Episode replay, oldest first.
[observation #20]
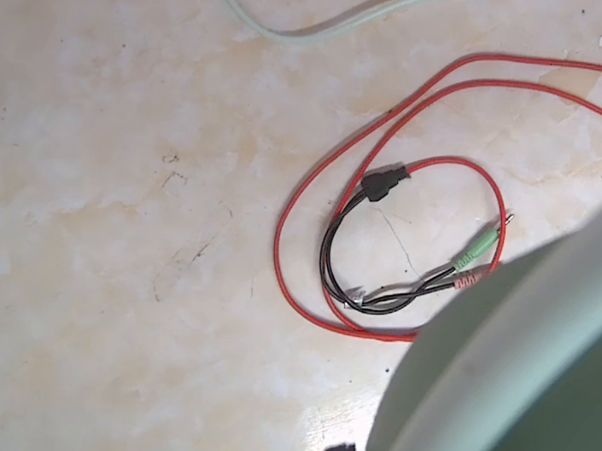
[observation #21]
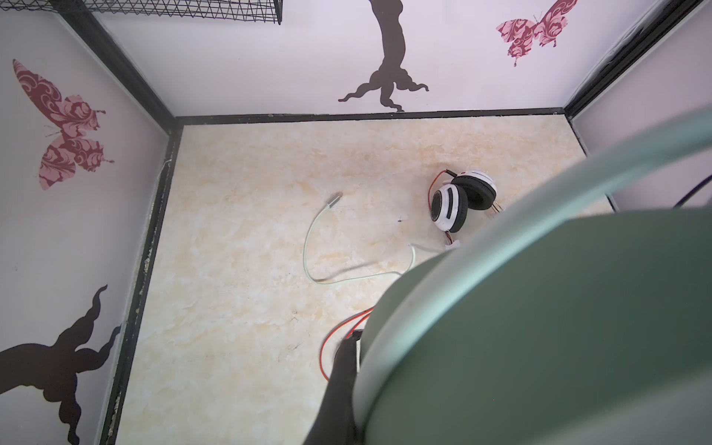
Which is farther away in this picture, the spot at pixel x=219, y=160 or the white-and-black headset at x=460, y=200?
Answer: spot at pixel x=219, y=160
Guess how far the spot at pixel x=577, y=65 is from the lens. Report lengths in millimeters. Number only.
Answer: 689
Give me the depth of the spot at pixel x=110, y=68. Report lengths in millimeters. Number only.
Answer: 507
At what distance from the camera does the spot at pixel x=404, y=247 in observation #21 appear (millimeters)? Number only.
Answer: 568
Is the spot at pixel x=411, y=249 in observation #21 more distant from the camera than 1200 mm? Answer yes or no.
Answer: No
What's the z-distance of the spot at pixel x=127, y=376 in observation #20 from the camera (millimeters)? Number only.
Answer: 383
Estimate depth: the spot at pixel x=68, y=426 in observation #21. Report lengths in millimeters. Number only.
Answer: 408
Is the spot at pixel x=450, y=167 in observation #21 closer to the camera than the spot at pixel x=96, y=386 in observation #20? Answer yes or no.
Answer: No
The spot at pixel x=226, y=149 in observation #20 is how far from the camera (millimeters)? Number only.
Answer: 368
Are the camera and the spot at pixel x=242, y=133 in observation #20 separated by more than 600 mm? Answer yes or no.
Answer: No
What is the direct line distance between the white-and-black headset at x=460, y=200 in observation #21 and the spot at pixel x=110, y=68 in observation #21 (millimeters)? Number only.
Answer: 757
